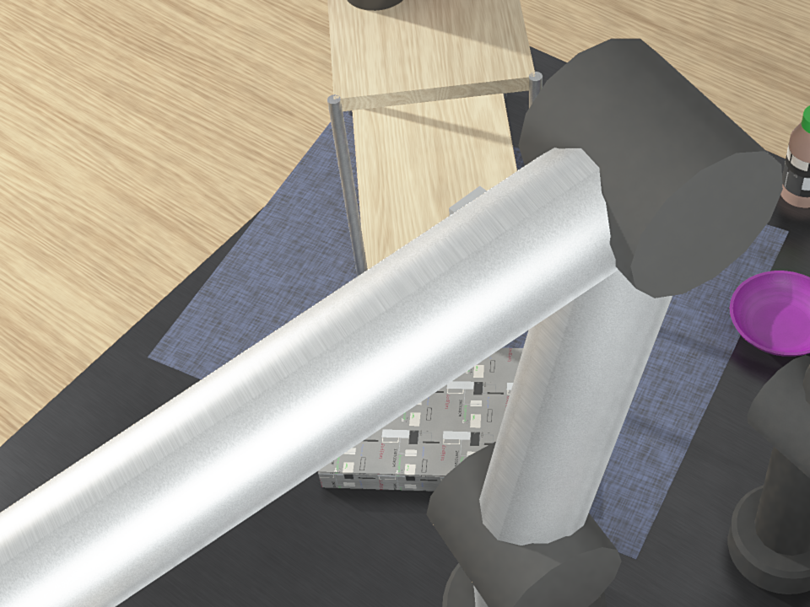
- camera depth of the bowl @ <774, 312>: 125.1cm
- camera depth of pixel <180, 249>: 265.1cm
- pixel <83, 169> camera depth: 281.6cm
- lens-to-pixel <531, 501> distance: 88.4cm
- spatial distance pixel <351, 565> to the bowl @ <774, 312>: 46.2cm
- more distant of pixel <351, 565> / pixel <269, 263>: pixel <269, 263>
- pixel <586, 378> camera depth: 79.8cm
